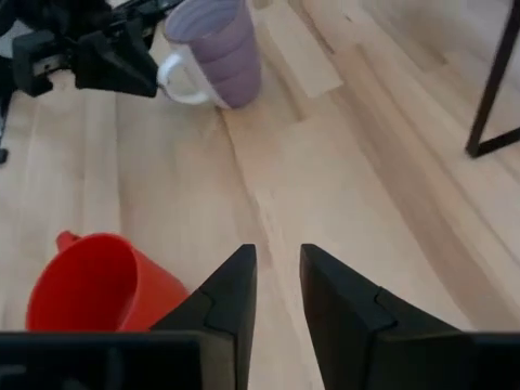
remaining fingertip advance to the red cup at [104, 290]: 14.1 cm
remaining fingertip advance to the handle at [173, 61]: 27.6 cm
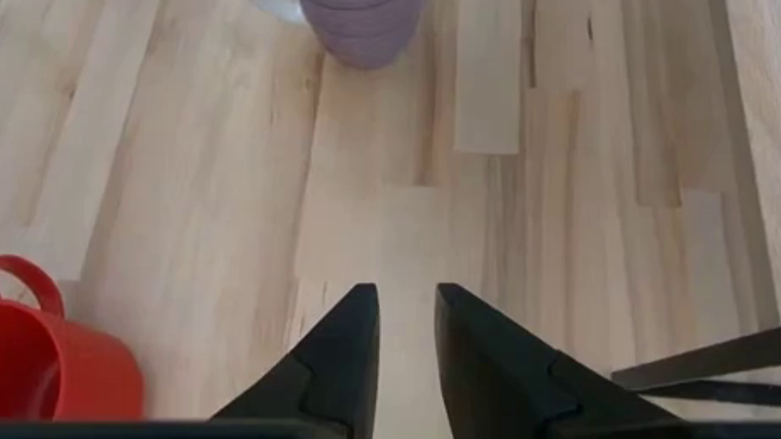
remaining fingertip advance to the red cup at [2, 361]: 14.6 cm
